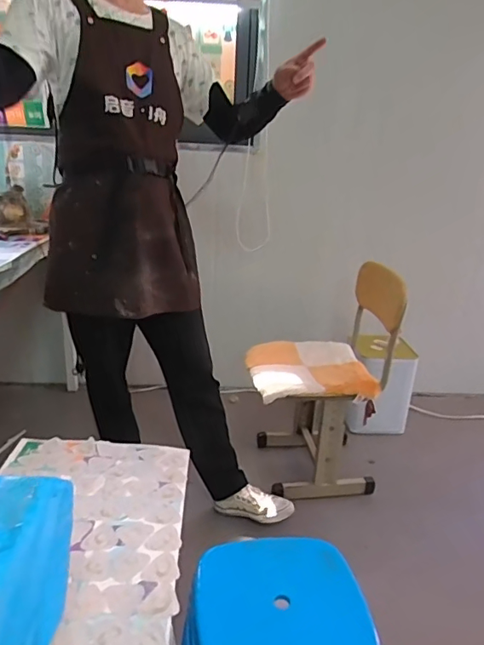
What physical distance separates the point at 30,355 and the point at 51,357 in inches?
3.33

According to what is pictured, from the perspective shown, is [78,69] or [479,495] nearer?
[78,69]

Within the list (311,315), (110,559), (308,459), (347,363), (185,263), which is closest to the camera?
(110,559)

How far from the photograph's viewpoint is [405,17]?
5.861 ft

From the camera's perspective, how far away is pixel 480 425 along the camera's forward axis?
2.024m

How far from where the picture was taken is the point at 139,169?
3.956 ft

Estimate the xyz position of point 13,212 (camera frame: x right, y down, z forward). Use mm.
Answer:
(-863, -416, 1883)

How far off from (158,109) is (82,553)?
0.991 meters

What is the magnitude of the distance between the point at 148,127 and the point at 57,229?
13.33 inches

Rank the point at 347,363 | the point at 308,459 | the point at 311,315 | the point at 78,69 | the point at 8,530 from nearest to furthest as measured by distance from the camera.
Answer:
the point at 8,530, the point at 78,69, the point at 347,363, the point at 308,459, the point at 311,315

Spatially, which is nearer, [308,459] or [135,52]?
[135,52]

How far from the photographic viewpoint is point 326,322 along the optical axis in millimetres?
2027

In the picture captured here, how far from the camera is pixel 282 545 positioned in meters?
0.905

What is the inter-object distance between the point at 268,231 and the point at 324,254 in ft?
0.790

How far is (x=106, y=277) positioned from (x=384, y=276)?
2.657 ft

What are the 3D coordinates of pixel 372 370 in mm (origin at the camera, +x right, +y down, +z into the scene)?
(485, 179, 1852)

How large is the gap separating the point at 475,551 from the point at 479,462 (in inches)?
15.32

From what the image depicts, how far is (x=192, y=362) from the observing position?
58.21 inches

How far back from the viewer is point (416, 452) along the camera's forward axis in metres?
1.889

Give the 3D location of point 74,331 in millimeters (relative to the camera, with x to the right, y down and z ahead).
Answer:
(-464, 25, 1384)

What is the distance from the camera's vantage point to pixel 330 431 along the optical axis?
1610 mm

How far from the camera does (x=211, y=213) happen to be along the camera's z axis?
2.011m
